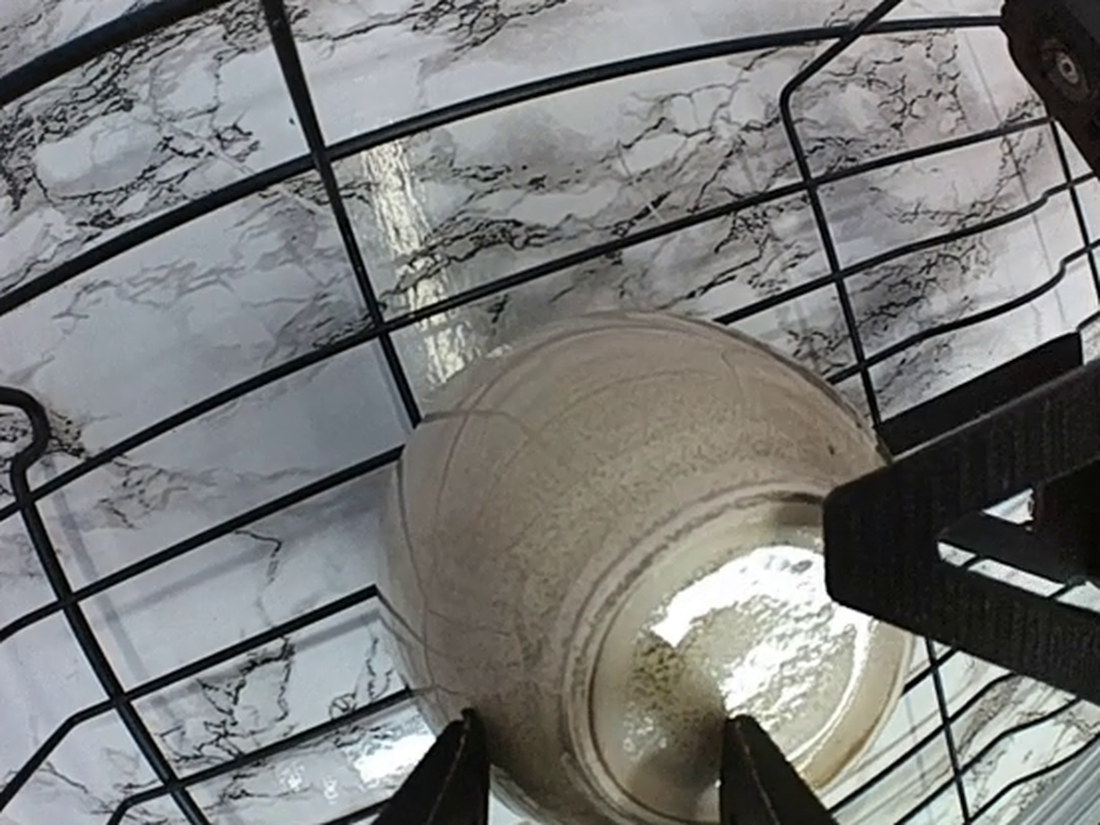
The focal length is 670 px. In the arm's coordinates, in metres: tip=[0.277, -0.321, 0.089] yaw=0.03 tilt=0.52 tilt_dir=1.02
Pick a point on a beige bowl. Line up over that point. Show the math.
Beige bowl: pixel (604, 556)
Going straight down, the gripper lands at: (603, 749)
Offset right in the image ≈ 0.000 m
Offset up in the image ≈ 0.031 m
Image right, in the arm's axes = (cos(yaw), sin(yaw)) = (cos(0.03), sin(0.03)) = (1.000, 0.030)
Image up, in the arm's axes = (-sin(yaw), cos(yaw)) = (-0.030, 1.000)
Move = offset right · image right + offset up · image up = 0.000 · (1.000, 0.030) + 0.031 · (-0.030, 1.000) = (-0.001, 0.031) m
Target = tip + move = (0.277, -0.321) + (-0.001, 0.031) = (0.276, -0.290) m
Distance to move = √((-0.001)² + 0.031²) = 0.031 m
Lined up already (within 0.02 m)? 0.031 ≥ 0.02, so no
